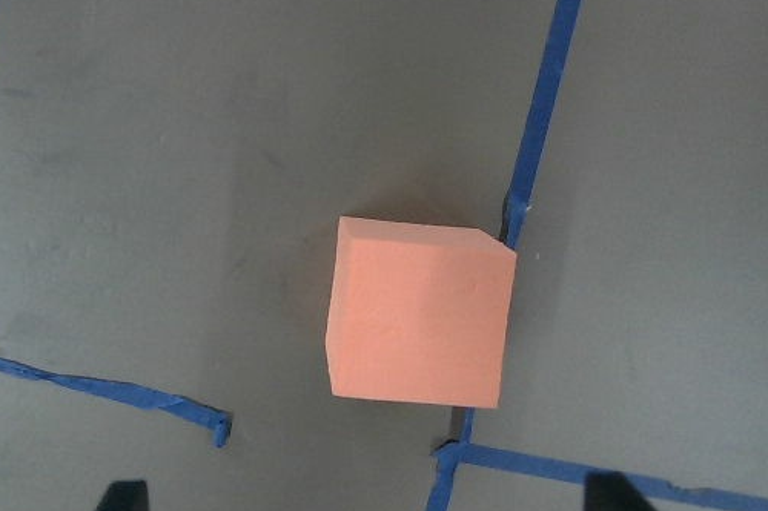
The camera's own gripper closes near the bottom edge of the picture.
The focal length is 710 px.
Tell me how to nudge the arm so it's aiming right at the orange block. Adjust 2.7 centimeters to the right and 1.3 centimeters up.
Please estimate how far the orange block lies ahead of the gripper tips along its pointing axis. Approx. 10.0 centimeters.
